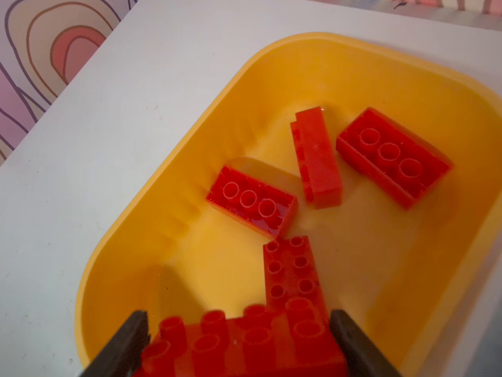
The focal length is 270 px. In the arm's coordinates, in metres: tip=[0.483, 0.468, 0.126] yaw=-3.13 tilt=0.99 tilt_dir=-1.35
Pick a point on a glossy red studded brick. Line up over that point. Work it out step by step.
Glossy red studded brick: pixel (238, 370)
Spot straight below the gripper: (230, 326)
Offset right in the image ≈ 0.010 m
Offset up in the image ≈ -0.009 m
Image right, in the arm's axes = (cos(yaw), sin(yaw)) = (cos(-3.13), sin(-3.13)) = (-1.000, -0.012)
Image up, in the arm's axes = (-sin(yaw), cos(yaw)) = (0.012, -1.000)
Move = offset right × image right + offset up × image up = 0.010 × (-1.000, -0.012) + (-0.009) × (0.012, -1.000) = (-0.010, 0.009) m
Target = tip + move = (0.483, 0.468) + (-0.010, 0.009) = (0.473, 0.477) m
Length of the move = √((-0.010)² + 0.009²) = 0.013 m
Lined up before the move (within 0.02 m)? 0.013 < 0.02, so yes
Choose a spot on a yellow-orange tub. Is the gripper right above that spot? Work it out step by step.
Yellow-orange tub: pixel (485, 110)
Spot straight below the gripper: (230, 326)
Offset right in the image ≈ 0.124 m
Offset up in the image ≈ 0.090 m
Image right, in the arm's axes = (cos(yaw), sin(yaw)) = (cos(-3.13), sin(-3.13)) = (-1.000, -0.012)
Image up, in the arm's axes = (-sin(yaw), cos(yaw)) = (0.012, -1.000)
Move = offset right × image right + offset up × image up = 0.124 × (-1.000, -0.012) + 0.090 × (0.012, -1.000) = (-0.123, -0.091) m
Target = tip + move = (0.483, 0.468) + (-0.123, -0.091) = (0.360, 0.377) m
Length of the move = √((-0.123)² + (-0.091)²) = 0.153 m
Lined up (within 0.02 m)? 0.153 ≥ 0.02, so no
